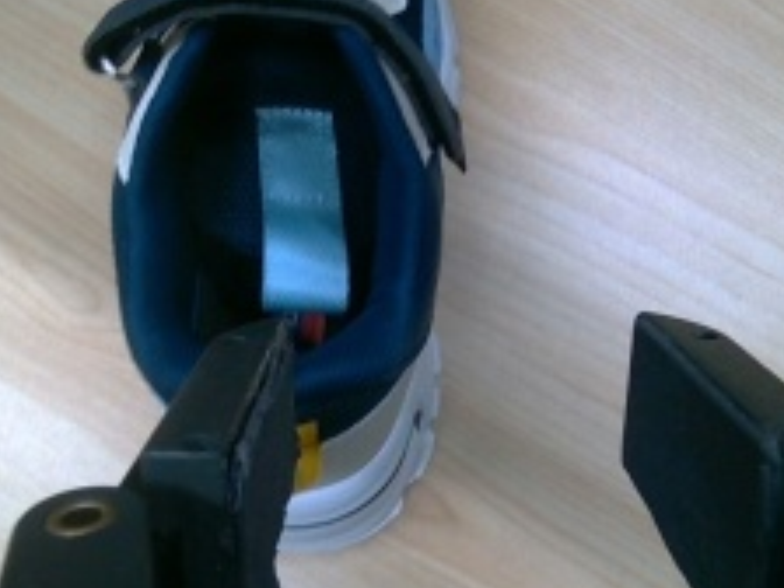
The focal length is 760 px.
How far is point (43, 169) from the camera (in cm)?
25.0
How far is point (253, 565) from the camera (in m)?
0.076
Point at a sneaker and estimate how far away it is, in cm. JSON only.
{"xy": [278, 54], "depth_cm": 19.9}
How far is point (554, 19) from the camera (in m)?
0.264
